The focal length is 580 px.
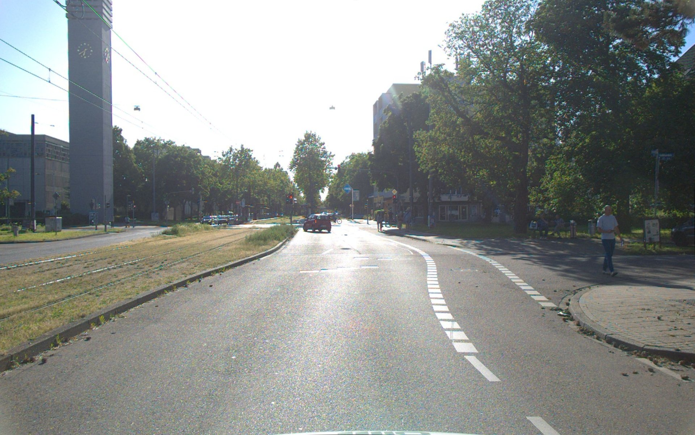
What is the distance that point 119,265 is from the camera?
56.0 feet

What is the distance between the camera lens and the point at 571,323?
868cm

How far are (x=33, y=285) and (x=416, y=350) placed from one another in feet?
30.7

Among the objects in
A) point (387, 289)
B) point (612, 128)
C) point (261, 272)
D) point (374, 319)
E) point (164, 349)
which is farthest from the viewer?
point (612, 128)

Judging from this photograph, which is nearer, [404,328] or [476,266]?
[404,328]

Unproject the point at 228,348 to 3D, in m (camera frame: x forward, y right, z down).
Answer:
(6.78, -1.45, 1.48)

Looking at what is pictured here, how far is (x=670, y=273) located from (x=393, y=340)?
10.9 meters

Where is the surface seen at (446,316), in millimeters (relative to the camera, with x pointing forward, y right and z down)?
(9202, 1471, 1534)

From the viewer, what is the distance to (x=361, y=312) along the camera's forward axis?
9.28 metres

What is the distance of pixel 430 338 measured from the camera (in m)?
7.49

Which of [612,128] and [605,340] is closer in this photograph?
[605,340]

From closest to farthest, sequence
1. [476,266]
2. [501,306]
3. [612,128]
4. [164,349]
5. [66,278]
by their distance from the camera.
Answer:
1. [164,349]
2. [501,306]
3. [66,278]
4. [476,266]
5. [612,128]

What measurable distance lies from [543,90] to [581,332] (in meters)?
28.4

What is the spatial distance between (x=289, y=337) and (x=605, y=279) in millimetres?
9394

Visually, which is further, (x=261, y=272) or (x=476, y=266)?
(x=476, y=266)

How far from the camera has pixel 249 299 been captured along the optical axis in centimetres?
1069

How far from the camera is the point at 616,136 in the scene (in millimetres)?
31069

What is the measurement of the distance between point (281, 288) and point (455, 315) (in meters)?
4.46

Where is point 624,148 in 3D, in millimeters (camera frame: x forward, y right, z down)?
(31948, 14856, -3397)

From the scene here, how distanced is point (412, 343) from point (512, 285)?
6.18 m

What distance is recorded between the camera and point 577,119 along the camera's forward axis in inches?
1276

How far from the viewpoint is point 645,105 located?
34335 mm

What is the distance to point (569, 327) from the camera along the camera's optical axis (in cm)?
836
